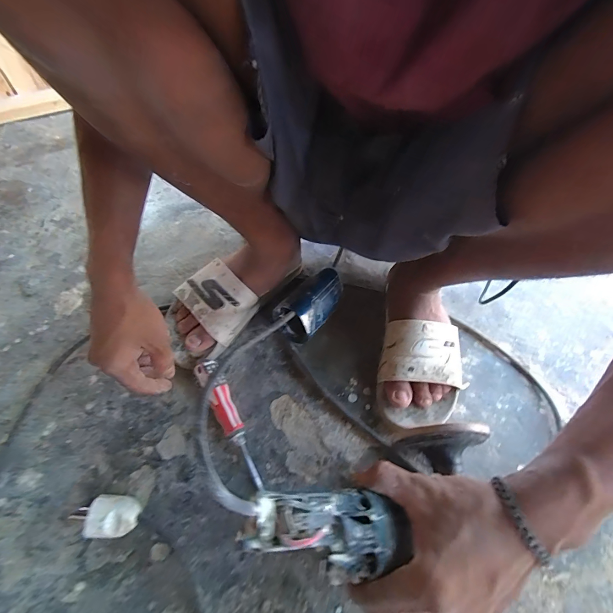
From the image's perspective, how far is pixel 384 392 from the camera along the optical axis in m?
0.402

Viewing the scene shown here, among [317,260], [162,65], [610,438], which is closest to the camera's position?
[162,65]

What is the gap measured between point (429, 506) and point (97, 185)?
15.65 inches

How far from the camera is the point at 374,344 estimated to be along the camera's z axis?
47.2cm

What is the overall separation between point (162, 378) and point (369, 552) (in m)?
0.281

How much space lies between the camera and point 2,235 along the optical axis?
553 millimetres

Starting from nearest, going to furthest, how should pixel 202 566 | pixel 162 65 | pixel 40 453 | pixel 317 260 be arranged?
pixel 162 65 → pixel 202 566 → pixel 40 453 → pixel 317 260

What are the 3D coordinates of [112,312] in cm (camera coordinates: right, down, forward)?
(-19.3, 0.6, 31.5)

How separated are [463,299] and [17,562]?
0.641 metres

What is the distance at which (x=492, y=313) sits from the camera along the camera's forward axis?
516 millimetres

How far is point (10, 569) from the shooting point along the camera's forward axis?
307 mm

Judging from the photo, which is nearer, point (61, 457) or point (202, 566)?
point (202, 566)

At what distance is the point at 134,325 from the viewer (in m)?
0.323

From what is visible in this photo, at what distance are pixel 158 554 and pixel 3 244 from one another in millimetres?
561

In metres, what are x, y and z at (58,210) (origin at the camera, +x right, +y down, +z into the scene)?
(-0.461, -0.179, 0.588)

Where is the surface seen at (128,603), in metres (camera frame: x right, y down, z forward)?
(-0.169, 0.282, 0.300)

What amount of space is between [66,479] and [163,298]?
0.814 ft

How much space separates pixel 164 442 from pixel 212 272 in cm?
22.2

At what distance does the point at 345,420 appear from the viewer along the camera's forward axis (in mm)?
404

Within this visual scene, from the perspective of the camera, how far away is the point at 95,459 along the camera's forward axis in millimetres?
367

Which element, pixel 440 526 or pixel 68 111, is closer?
pixel 440 526

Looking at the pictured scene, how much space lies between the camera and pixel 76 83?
159 mm

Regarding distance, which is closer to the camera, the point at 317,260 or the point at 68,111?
the point at 317,260
